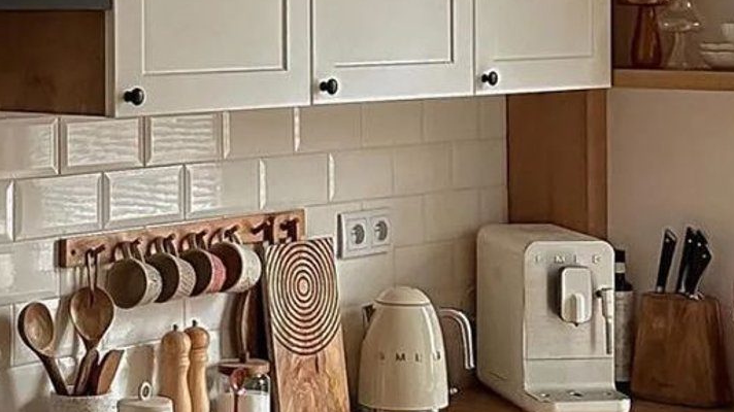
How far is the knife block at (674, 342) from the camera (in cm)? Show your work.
Opposite edges: (678, 293), (678, 406)
Physical span across the view ~ 22.0 cm
Span in pixels = 406 - 293 = 113 px
Focal length ~ 2050 px
Depth = focal length * physical span / span in pixels = 2050 * 22.0 / 113 = 399.1 cm
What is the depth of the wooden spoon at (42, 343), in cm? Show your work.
Opposite edges: (35, 301), (54, 394)
Physical span across the view ~ 14.8 cm
Span in pixels = sqrt((54 - 35)**2 + (394 - 301)**2) = 95 px
Depth = focal length * physical span / span in pixels = 2050 * 14.8 / 95 = 319.4 cm
